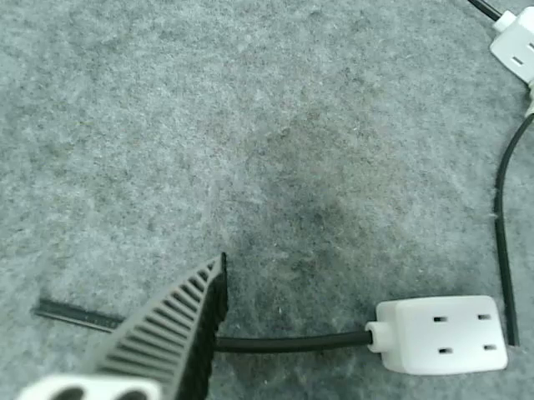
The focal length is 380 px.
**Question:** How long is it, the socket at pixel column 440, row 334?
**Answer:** 5.6 centimeters or so.

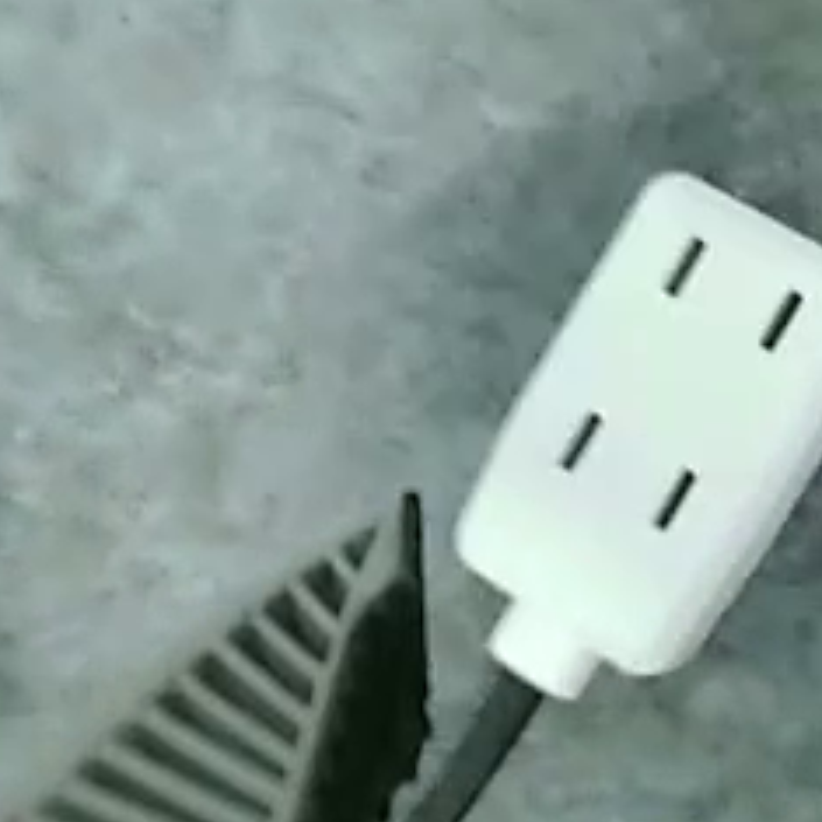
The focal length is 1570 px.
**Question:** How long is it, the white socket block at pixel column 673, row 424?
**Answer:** 5.0 centimeters or so.

